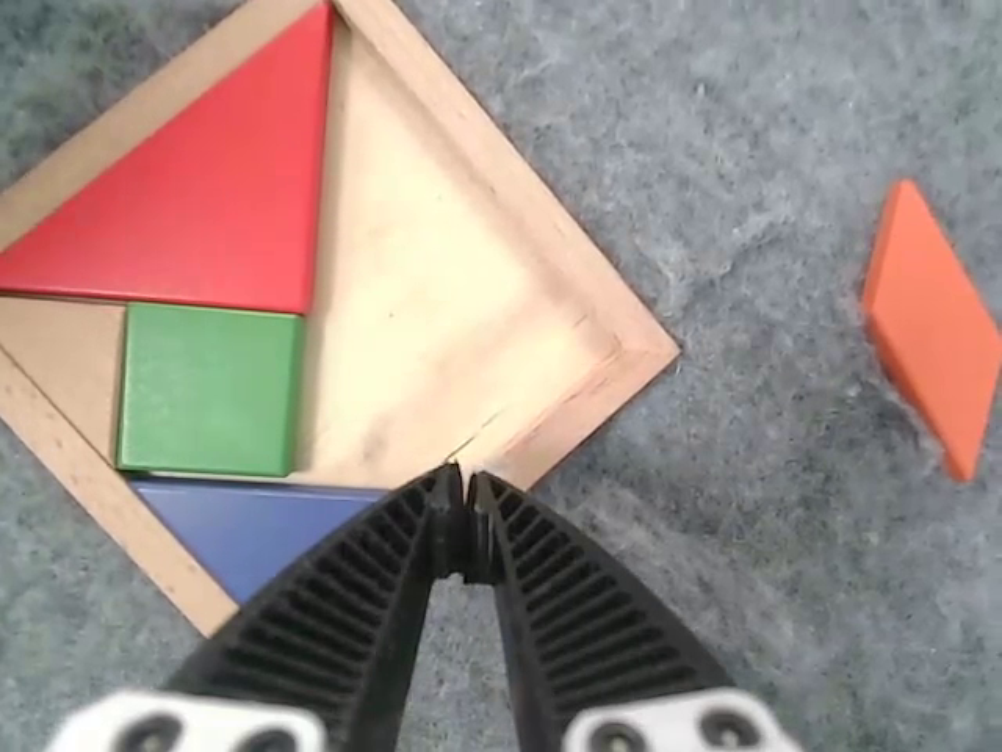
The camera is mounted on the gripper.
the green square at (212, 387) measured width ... 1.5 in
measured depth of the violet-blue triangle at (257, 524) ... 6.2 in
